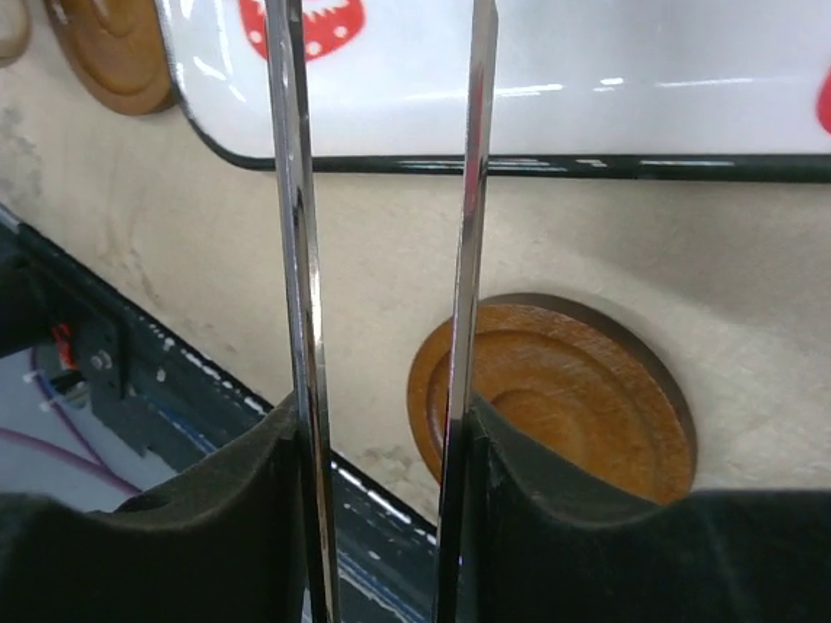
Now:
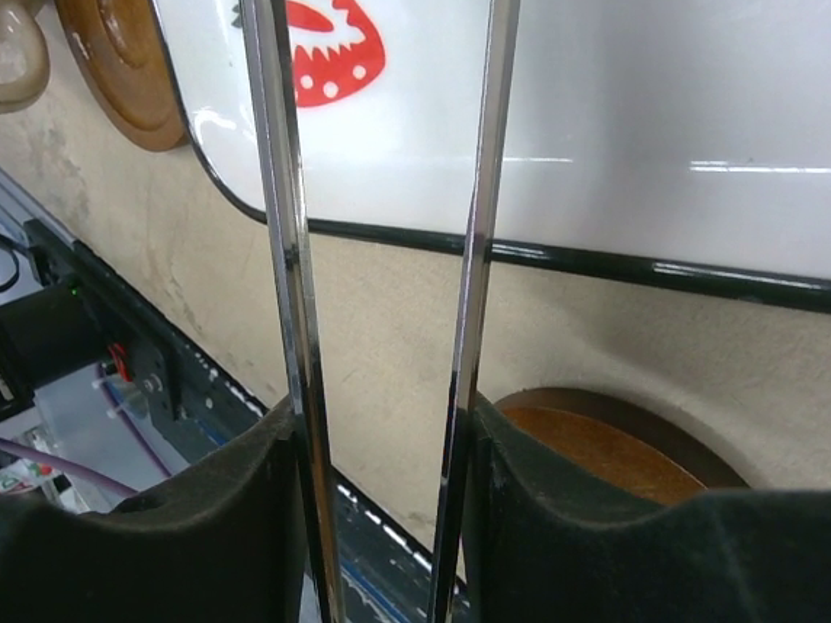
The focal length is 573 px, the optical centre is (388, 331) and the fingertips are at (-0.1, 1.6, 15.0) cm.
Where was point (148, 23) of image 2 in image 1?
out of view
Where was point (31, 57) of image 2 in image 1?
[15, 21]
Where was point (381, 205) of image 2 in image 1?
[354, 139]
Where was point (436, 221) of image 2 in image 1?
[412, 146]
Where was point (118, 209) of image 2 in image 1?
[76, 184]
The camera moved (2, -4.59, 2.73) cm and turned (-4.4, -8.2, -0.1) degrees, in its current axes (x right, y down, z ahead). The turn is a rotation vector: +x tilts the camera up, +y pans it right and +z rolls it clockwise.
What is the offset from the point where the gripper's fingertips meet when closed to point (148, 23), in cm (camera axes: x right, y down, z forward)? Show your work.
Same point in image 1: out of view, so can't triangulate
Depth: about 22.6 cm
Right of the camera: about -9.6 cm
Down from the camera: about -12.3 cm
From the fingertips = (right, down, depth) - fingertips = (-9.6, -12.3, 22.6) - (-0.1, 1.6, 15.0) = (-9.5, -13.9, 7.6) cm
Is that point where the fingertips would close? no
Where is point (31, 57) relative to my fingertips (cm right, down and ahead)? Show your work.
Same point in image 1: (15, 21)
Lens distortion: small
With the camera's turn undone = (15, 21) rotated by (4.4, 8.2, 0.1) degrees = (110, -11)
Shift in x = 110 - 31 = 79 px
Pixels from centre = 110 - 388 = -278 px
Depth = (focal length * move right - pixels from centre * move ahead) / shift = (573 * 2 - (-278) * 2.73) / 79 = (1146 - (-758.94)) / 79 = 1904.94 / 79 = 24.1 cm
Right of the camera: about -15.3 cm
Down from the camera: about -11.8 cm
From the fingertips = (right, down, depth) - fingertips = (-15.3, -11.8, 24.1) - (-0.1, 1.6, 15.0) = (-15.2, -13.4, 9.1) cm
Is that point where the fingertips would close? no
